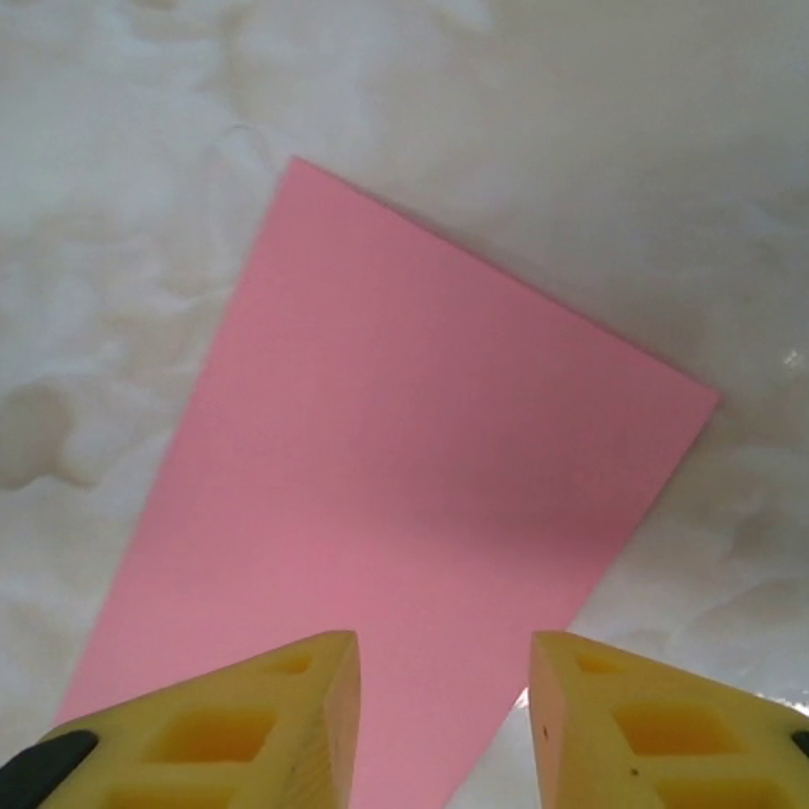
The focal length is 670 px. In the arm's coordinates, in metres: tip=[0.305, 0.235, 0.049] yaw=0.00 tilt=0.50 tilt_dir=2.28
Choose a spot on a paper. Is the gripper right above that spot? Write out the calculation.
Paper: at (417, 455)
Spot straight below the gripper: (511, 578)
Offset right in the picture ≈ -0.019 m
Offset up in the picture ≈ 0.023 m
Picture right, in the arm's axes = (cos(yaw), sin(yaw)) = (cos(0.00), sin(0.00)) = (1.000, 0.000)
Picture up, in the arm's axes = (-sin(yaw), cos(yaw)) = (0.000, 1.000)
Move = offset right * picture right + offset up * picture up = -0.019 * (1.000, 0.000) + 0.023 * (0.000, 1.000) = (-0.019, 0.023) m
Goal = tip + move = (0.305, 0.235) + (-0.019, 0.023) = (0.286, 0.258) m
Length of the move = sqrt((-0.019)^2 + 0.023^2) = 0.030 m
Lined up (within 0.02 m)? 0.030 >= 0.02, so no
